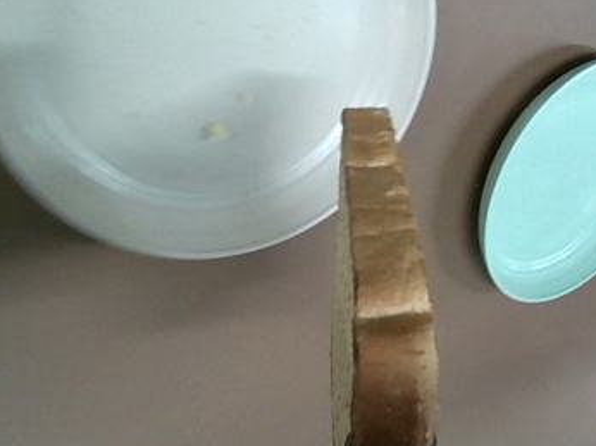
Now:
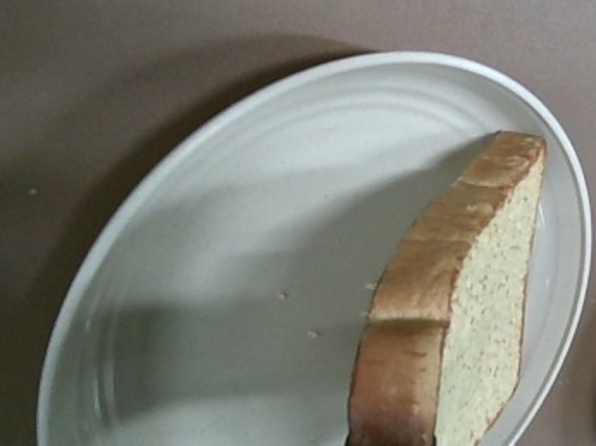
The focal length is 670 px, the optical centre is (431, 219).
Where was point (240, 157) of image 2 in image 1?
out of view
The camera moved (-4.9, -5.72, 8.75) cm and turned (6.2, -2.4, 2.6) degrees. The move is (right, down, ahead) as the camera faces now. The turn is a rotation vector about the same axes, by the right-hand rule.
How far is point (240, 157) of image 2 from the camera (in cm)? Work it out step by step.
Match in image 1: out of view, so can't triangulate
Depth ~ 19.1 cm
